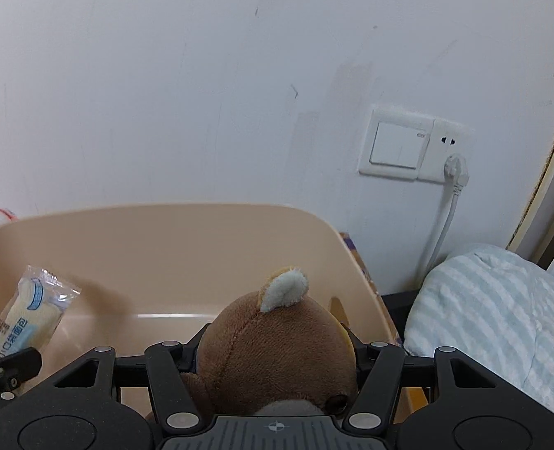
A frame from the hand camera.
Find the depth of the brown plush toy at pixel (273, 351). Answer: About 80 mm.
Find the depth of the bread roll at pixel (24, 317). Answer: About 141 mm.
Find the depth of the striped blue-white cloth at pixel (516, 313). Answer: About 235 mm.
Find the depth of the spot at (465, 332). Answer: About 244 mm.
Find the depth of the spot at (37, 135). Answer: About 263 mm.
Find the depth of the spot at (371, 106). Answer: About 317 mm.
